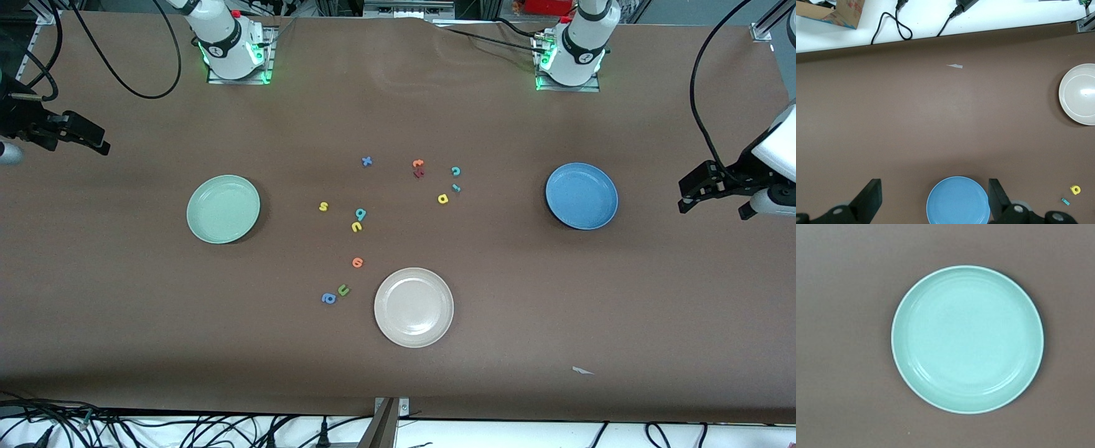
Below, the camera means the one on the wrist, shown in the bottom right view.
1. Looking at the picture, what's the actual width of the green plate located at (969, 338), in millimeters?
Roughly 200 mm
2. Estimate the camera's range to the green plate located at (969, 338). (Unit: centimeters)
Roughly 57.8 cm
